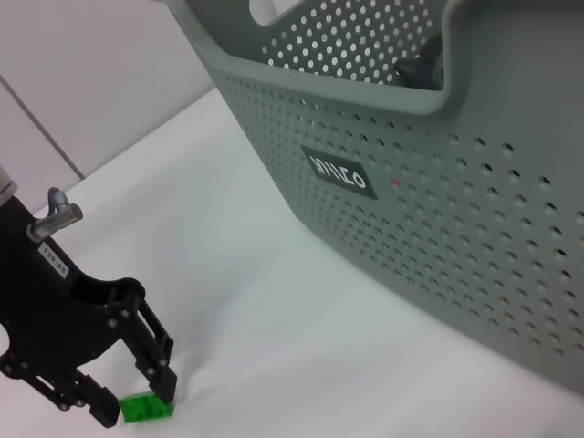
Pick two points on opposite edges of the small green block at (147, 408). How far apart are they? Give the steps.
Physical span ≈ 1.6 cm
Edge pixels: (145, 393), (149, 420)
Span in pixels = √((149 - 145)² + (420 - 393)²) = 27 px
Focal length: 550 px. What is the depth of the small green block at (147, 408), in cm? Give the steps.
Depth = focal length · physical span / span in pixels = 550 · 1.6 / 27 = 32.6 cm
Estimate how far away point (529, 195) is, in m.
0.172
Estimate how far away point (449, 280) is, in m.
0.253
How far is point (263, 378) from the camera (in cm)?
33.5
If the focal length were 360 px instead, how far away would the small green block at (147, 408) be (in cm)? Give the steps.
Depth = focal length · physical span / span in pixels = 360 · 1.6 / 27 = 21.3 cm
